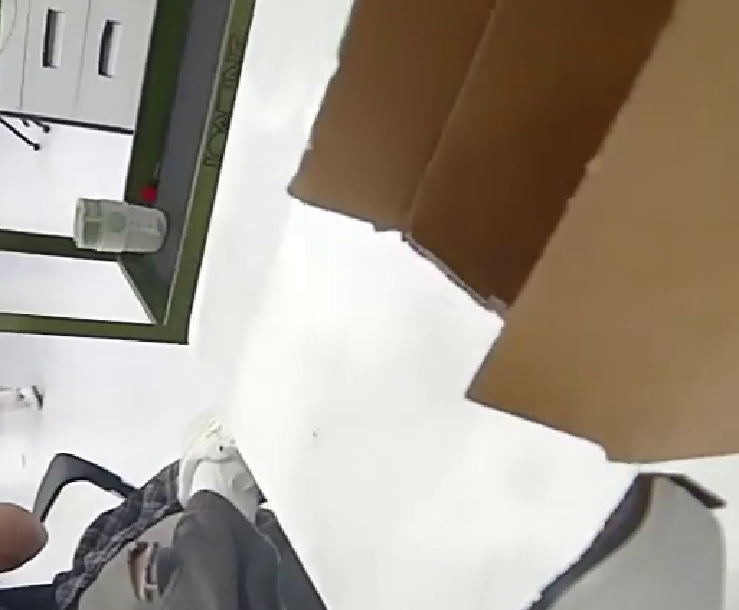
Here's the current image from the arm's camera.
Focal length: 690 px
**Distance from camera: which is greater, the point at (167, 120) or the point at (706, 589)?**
the point at (167, 120)

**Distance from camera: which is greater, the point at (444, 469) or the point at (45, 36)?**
the point at (45, 36)

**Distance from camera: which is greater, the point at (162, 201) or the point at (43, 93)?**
the point at (43, 93)

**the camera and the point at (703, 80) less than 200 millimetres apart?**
yes

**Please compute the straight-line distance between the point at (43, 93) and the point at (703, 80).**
1472 millimetres

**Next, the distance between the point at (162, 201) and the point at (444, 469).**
840 millimetres

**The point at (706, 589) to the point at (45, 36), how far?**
1479 millimetres

